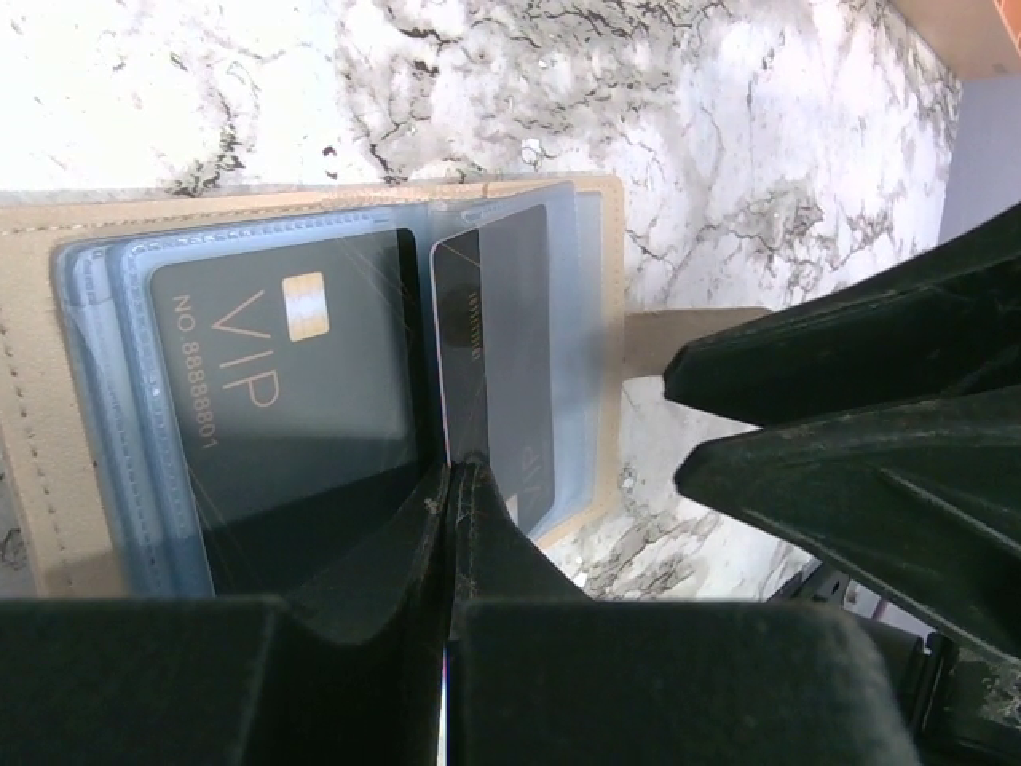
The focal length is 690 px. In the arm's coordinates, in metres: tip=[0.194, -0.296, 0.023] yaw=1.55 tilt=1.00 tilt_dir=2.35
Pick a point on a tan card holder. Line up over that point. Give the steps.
Tan card holder: at (5, 240)
Where the gripper would land: (404, 461)
Gap right in the picture: about -0.075 m
Gap up in the picture: about 0.050 m
Picture right, in the arm's axes = (cos(yaw), sin(yaw)) = (cos(1.55), sin(1.55)) = (0.021, 1.000)
Picture up, in the arm's axes = (-sin(yaw), cos(yaw)) = (-1.000, 0.021)
Move = gap right * picture right + gap up * picture up = -0.075 * (0.021, 1.000) + 0.050 * (-1.000, 0.021) = (-0.052, -0.074) m
Target = tip + move = (0.194, -0.296) + (-0.052, -0.074) = (0.142, -0.370) m
Length of the move = sqrt((-0.052)^2 + (-0.074)^2) = 0.090 m
Already lined up (within 0.02 m)? 0.090 >= 0.02, so no
